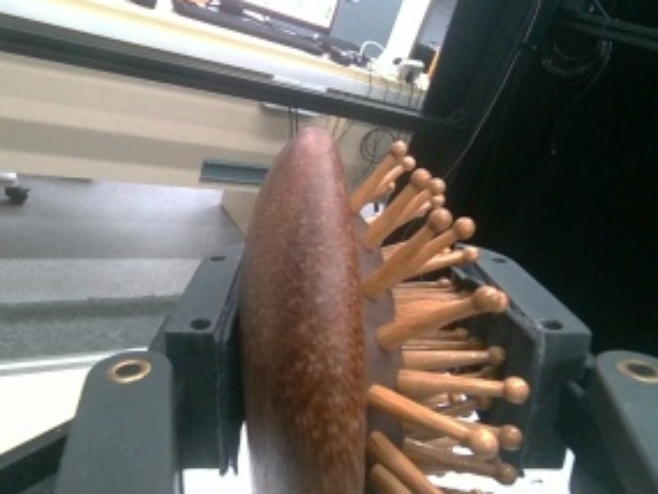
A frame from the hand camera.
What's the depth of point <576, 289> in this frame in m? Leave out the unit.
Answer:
1.29
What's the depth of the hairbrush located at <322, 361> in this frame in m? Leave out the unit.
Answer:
0.07
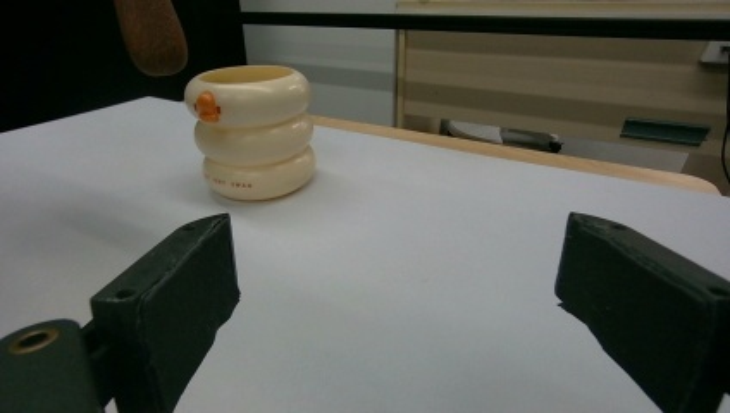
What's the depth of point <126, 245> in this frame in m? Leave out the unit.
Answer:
0.27
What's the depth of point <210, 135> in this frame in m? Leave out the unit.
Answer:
0.30
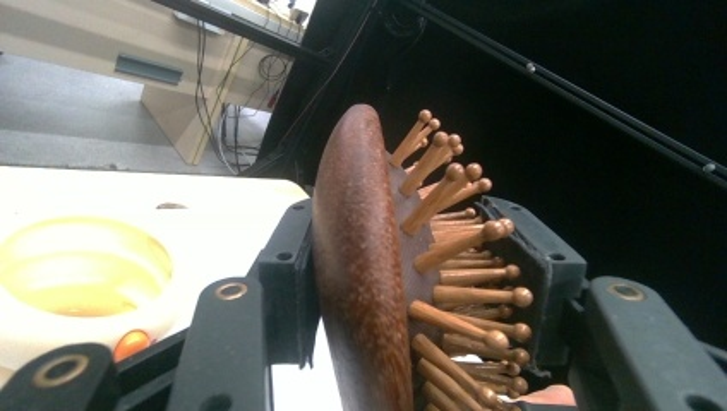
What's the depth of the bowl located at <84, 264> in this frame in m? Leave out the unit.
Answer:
0.21
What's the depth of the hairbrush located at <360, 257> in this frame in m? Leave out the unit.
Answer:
0.07
